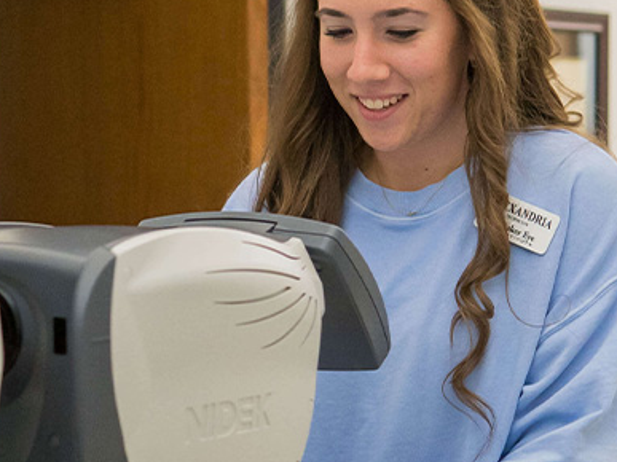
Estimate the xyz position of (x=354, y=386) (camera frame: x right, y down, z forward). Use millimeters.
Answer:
(42, 144, 1415)

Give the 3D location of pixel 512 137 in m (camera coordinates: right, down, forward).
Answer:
(0.19, -0.09, 1.46)

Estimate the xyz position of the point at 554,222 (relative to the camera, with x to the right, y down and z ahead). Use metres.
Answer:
(0.22, -0.01, 1.39)

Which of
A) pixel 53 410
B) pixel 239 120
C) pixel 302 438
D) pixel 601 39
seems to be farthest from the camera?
pixel 601 39

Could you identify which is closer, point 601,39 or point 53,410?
point 53,410

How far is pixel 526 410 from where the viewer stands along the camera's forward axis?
4.42 feet

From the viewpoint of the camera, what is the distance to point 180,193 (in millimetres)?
2410

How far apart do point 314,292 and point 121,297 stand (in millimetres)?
191

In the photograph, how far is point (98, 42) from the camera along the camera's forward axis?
2508 millimetres

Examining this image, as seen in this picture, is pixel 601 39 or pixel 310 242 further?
pixel 601 39

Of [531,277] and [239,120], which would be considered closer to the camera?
[531,277]

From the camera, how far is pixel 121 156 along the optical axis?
8.14 ft

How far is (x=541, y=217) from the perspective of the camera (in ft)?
4.56

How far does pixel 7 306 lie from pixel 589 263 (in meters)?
0.67

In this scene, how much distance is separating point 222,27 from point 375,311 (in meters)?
1.32

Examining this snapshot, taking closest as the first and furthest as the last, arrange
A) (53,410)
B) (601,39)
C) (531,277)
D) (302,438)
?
(53,410) → (302,438) → (531,277) → (601,39)

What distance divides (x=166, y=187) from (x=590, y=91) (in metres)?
0.95

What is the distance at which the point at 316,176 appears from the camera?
1526 millimetres

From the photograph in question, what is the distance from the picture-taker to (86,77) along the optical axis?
252 cm

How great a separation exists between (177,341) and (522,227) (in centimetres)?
59

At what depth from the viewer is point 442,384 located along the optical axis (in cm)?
138

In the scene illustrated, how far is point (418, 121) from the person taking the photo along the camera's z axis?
146 cm

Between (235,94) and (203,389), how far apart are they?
146cm
